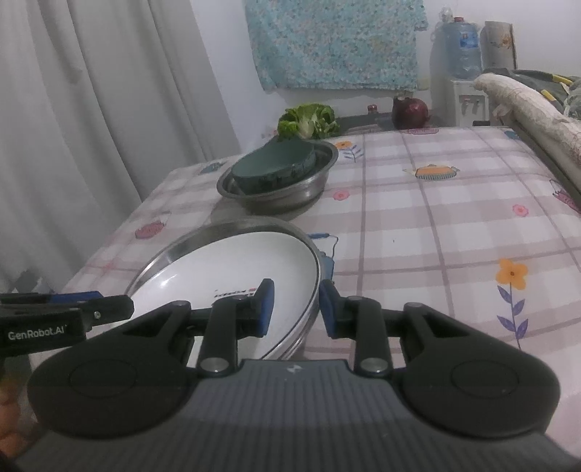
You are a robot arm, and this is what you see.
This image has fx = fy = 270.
**Question:** distance from camera to the spot at pixel 406,67? Give it in metres.
**Answer:** 1.60 m

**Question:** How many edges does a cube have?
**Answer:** 12 edges

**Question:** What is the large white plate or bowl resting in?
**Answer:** A round metal bowl

**Question:** The spot at pixel 439,55 — depth? Give it in metres.
**Answer:** 1.44 m

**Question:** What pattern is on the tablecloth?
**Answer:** Checked lines with flowers

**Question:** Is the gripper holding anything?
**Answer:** It doesn't clearly hold anything, but its black fingers are right by the white dish and metal bowl.

**Question:** Give the depth of the dark red pot located at 410,113 relative to the camera. Give it in metres.
**Answer:** 0.55 m

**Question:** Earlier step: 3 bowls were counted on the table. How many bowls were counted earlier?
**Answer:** 3 bowls

